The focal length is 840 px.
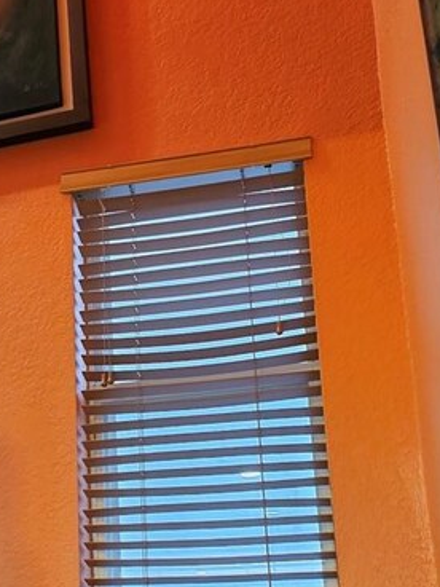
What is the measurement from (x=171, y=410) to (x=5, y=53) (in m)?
1.06

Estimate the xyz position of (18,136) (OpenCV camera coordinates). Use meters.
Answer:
(-0.52, -0.40, 2.22)

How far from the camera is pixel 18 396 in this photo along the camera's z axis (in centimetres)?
202

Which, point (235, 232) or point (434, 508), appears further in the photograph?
point (235, 232)

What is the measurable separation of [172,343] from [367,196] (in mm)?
557

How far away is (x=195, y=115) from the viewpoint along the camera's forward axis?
7.21 feet

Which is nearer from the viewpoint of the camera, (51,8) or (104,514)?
(104,514)

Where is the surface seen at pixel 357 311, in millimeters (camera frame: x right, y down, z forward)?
(307, 48, 1991)

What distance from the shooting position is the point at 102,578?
73.2 inches

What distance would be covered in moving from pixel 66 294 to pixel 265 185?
21.6 inches

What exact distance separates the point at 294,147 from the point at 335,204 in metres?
0.17

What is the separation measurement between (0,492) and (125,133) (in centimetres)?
95

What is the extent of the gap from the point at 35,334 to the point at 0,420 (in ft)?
0.76

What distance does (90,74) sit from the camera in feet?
7.47

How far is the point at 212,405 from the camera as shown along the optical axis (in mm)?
1969

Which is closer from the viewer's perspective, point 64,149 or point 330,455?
point 330,455

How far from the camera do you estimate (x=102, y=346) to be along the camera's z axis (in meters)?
2.06

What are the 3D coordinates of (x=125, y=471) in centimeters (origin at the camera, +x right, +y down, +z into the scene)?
(-22, 42, 194)

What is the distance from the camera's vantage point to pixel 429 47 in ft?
3.57

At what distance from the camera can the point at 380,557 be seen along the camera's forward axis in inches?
70.7

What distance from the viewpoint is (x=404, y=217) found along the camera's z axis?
1.88 meters
